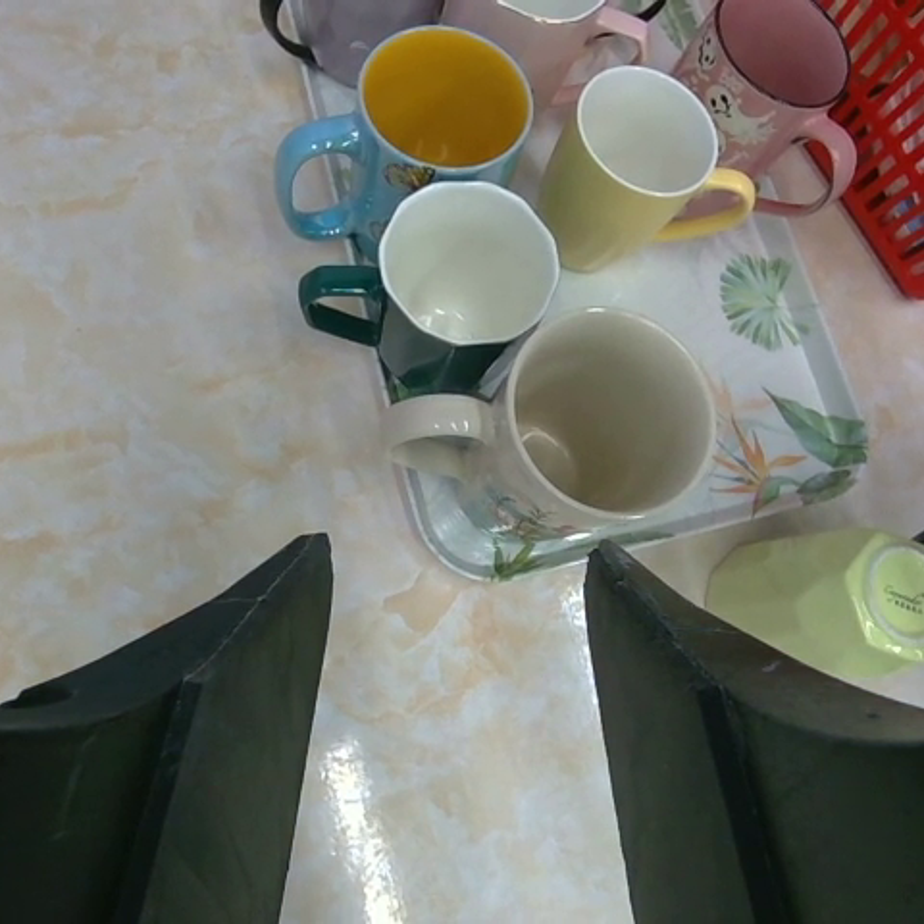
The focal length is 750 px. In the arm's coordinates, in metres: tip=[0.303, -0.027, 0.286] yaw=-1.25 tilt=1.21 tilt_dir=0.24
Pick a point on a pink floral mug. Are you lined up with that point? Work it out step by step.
Pink floral mug: pixel (767, 62)
Spot straight below the gripper: (355, 659)
Offset right in the image ≈ 0.202 m
Offset up in the image ≈ 0.314 m
Image right, in the arm's axes = (cos(yaw), sin(yaw)) = (cos(-1.25), sin(-1.25)) = (0.315, -0.949)
Image up, in the arm's axes = (-sin(yaw), cos(yaw)) = (0.949, 0.315)
Move = offset right × image right + offset up × image up = 0.202 × (0.315, -0.949) + 0.314 × (0.949, 0.315) = (0.362, -0.093) m
Goal = tip + move = (0.303, -0.027) + (0.362, -0.093) = (0.665, -0.120) m
Distance to move = √(0.362² + (-0.093)²) = 0.374 m
Lined up (within 0.02 m)? 0.374 ≥ 0.02, so no
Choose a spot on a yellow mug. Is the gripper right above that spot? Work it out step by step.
Yellow mug: pixel (634, 158)
Spot straight below the gripper: (355, 659)
Offset right in the image ≈ 0.140 m
Offset up in the image ≈ 0.276 m
Image right, in the arm's axes = (cos(yaw), sin(yaw)) = (cos(-1.25), sin(-1.25)) = (0.315, -0.949)
Image up, in the arm's axes = (-sin(yaw), cos(yaw)) = (0.949, 0.315)
Move = offset right × image right + offset up × image up = 0.140 × (0.315, -0.949) + 0.276 × (0.949, 0.315) = (0.306, -0.046) m
Goal = tip + move = (0.303, -0.027) + (0.306, -0.046) = (0.609, -0.073) m
Distance to move = √(0.306² + (-0.046)²) = 0.309 m
Lined up (within 0.02 m)? 0.309 ≥ 0.02, so no
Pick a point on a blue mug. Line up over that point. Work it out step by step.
Blue mug: pixel (445, 101)
Spot straight below the gripper: (355, 659)
Offset right in the image ≈ 0.027 m
Offset up in the image ≈ 0.280 m
Image right, in the arm's axes = (cos(yaw), sin(yaw)) = (cos(-1.25), sin(-1.25)) = (0.315, -0.949)
Image up, in the arm's axes = (-sin(yaw), cos(yaw)) = (0.949, 0.315)
Move = offset right × image right + offset up × image up = 0.027 × (0.315, -0.949) + 0.280 × (0.949, 0.315) = (0.274, 0.063) m
Goal = tip + move = (0.303, -0.027) + (0.274, 0.063) = (0.577, 0.036) m
Distance to move = √(0.274² + 0.063²) = 0.281 m
Lined up to begin with (within 0.02 m)? 0.281 ≥ 0.02, so no
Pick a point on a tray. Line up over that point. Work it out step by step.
Tray: pixel (732, 293)
Spot straight below the gripper: (355, 659)
Offset right in the image ≈ 0.243 m
Offset up in the image ≈ 0.245 m
Image right, in the arm's axes = (cos(yaw), sin(yaw)) = (cos(-1.25), sin(-1.25)) = (0.315, -0.949)
Image up, in the arm's axes = (-sin(yaw), cos(yaw)) = (0.949, 0.315)
Move = offset right × image right + offset up × image up = 0.243 × (0.315, -0.949) + 0.245 × (0.949, 0.315) = (0.309, -0.153) m
Goal = tip + move = (0.303, -0.027) + (0.309, -0.153) = (0.612, -0.180) m
Distance to move = √(0.309² + (-0.153)²) = 0.345 m
Lined up to begin with (within 0.02 m)? 0.345 ≥ 0.02, so no
